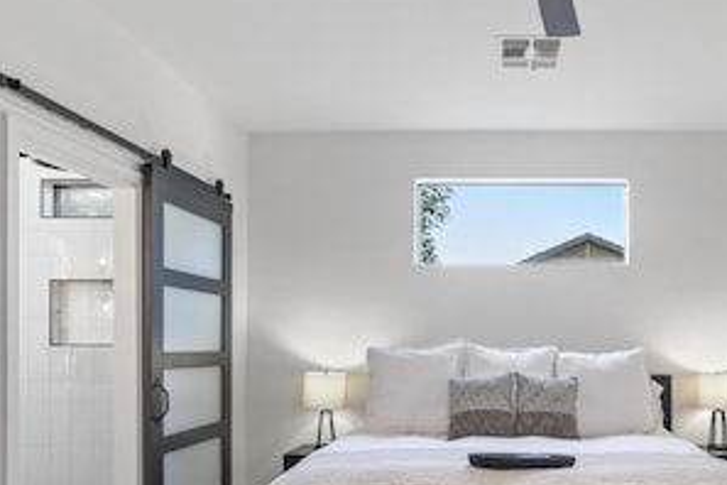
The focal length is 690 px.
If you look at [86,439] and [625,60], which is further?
[86,439]

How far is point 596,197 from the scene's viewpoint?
4448 millimetres

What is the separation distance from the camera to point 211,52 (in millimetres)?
3639

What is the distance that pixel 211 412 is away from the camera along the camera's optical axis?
4101mm

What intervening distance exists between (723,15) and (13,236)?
2819mm

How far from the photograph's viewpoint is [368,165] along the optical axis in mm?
4680

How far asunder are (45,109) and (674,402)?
357 cm

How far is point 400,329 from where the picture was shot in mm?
4456

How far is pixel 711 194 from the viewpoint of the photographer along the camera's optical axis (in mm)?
4189

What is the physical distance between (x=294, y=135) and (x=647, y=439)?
2.96 meters

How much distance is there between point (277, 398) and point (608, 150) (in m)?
2.67

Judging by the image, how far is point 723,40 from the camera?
3.01 m

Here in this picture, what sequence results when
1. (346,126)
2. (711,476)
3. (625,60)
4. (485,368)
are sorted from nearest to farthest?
(711,476) < (625,60) < (485,368) < (346,126)

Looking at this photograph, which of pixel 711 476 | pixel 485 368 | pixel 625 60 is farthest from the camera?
pixel 485 368

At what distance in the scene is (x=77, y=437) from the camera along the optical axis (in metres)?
4.45

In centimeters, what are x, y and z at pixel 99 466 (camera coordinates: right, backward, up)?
(-153, -437, -136)

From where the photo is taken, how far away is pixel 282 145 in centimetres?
482

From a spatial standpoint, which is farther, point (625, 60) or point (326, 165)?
point (326, 165)

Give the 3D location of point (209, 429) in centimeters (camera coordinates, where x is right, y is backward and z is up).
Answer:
(-84, -402, -107)

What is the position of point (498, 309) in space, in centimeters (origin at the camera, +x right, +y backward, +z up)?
(88, -437, -44)

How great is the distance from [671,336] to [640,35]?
1973 mm

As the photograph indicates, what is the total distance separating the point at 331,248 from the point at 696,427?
262 cm
